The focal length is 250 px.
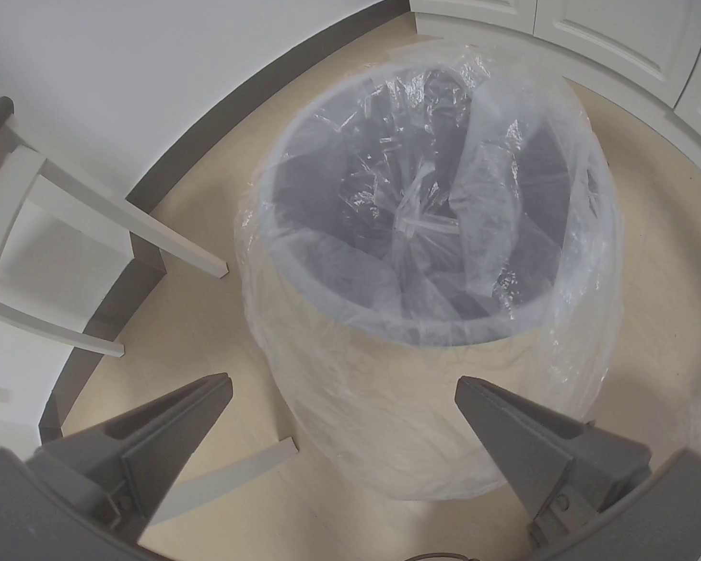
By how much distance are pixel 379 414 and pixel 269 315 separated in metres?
0.228

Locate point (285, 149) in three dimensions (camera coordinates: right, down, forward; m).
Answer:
(-0.051, -0.101, 0.172)

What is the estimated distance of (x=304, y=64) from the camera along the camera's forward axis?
63.7 cm

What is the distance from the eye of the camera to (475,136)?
0.549 ft

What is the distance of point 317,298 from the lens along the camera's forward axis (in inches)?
4.85

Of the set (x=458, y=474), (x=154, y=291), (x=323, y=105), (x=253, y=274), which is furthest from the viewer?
(x=154, y=291)

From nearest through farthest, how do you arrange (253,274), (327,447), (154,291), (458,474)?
(458,474) → (327,447) → (253,274) → (154,291)

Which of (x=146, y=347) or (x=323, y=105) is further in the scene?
(x=146, y=347)

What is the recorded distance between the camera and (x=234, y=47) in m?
0.466

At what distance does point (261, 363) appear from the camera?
0.374 meters

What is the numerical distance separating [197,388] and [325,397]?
0.288 m

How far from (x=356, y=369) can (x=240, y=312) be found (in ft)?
0.736

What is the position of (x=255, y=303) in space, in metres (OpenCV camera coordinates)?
(-0.164, 0.041, 0.412)

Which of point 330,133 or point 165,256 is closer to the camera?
point 330,133

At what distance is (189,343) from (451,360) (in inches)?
18.09

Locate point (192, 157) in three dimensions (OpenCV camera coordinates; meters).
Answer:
(-0.476, -0.363, 0.608)

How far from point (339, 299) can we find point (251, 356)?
12.85 inches

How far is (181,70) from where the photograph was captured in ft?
1.386

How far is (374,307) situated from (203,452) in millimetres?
455

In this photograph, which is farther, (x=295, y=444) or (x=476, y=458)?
(x=295, y=444)

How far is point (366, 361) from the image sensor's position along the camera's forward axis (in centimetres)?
33.6

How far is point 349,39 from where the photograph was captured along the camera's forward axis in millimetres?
655

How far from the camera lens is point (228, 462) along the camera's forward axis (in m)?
0.332
